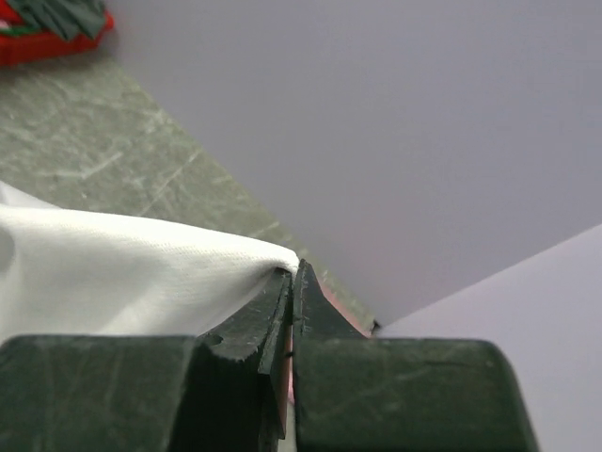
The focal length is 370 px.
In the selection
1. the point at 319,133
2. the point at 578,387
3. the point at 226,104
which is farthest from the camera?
the point at 226,104

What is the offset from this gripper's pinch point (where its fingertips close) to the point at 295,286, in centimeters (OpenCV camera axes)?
(0.2, 0.1, -3.6)

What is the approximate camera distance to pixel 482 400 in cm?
3.0

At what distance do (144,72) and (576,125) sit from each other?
821mm

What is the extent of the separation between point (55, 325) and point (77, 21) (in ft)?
2.348

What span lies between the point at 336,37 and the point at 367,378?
66.6cm

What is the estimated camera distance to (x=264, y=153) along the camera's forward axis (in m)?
0.787

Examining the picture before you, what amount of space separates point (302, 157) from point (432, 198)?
267 mm

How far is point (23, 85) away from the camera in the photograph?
2.140 ft

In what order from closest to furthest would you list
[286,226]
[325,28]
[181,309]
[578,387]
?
[181,309] < [578,387] < [325,28] < [286,226]

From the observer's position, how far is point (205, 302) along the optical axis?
15.7 cm

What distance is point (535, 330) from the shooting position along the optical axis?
54.2cm

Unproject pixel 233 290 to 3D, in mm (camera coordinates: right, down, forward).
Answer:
(-31, 27, 153)

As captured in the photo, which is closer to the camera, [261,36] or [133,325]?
[133,325]

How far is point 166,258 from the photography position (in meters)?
0.153

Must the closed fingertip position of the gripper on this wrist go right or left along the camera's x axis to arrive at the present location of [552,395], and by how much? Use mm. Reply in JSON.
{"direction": "right", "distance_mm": 305}

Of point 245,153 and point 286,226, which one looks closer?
point 245,153

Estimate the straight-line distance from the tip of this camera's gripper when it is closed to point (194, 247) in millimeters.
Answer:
43

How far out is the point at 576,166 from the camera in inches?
22.45

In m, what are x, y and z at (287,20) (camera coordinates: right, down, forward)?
(-0.036, -0.349, 0.629)

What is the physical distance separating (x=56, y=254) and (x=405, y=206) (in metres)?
0.637

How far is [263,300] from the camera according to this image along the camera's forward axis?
101mm

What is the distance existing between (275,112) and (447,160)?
0.337 metres

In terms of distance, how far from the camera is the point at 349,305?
867 millimetres

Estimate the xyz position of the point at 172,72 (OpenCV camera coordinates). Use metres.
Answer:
(-0.286, -0.318, 0.776)

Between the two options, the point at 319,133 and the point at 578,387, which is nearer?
the point at 578,387

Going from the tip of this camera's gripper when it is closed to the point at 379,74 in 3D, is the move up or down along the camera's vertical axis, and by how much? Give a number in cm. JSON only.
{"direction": "up", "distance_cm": 26.8}
